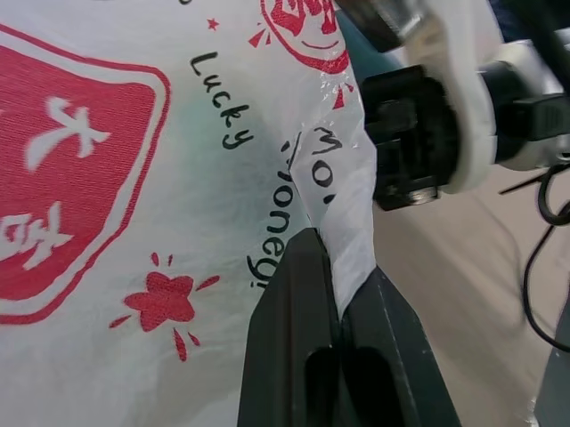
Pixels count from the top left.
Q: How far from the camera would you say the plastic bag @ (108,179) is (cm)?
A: about 11.3 cm
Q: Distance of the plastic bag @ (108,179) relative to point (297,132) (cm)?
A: about 6.3 cm
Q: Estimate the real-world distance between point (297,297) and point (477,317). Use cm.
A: about 29.4 cm
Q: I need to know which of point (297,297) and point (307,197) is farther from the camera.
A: point (307,197)
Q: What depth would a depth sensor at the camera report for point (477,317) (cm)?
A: about 29.8 cm
